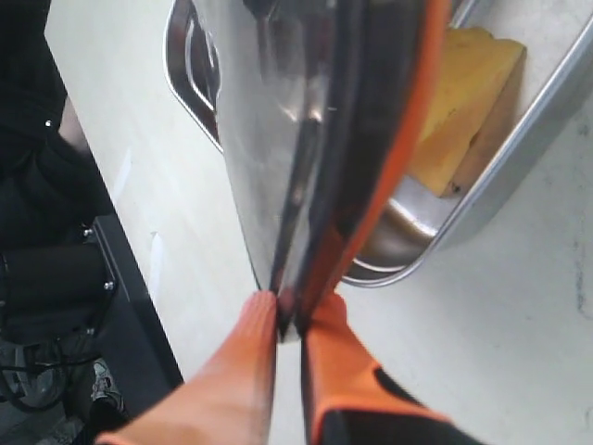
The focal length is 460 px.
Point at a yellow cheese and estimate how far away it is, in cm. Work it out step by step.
Position in the image: (478, 62)
Opposite edges: (412, 175), (490, 35)
Size in the image = √((490 - 412)² + (175 - 35)²) = 160 px
Real size ≈ 6.6 cm
Depth = focal length · real size / size in the image = 460 · 6.6 / 160 = 19.0 cm
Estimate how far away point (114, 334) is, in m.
0.457
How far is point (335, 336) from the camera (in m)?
0.091
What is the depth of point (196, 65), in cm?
28.3
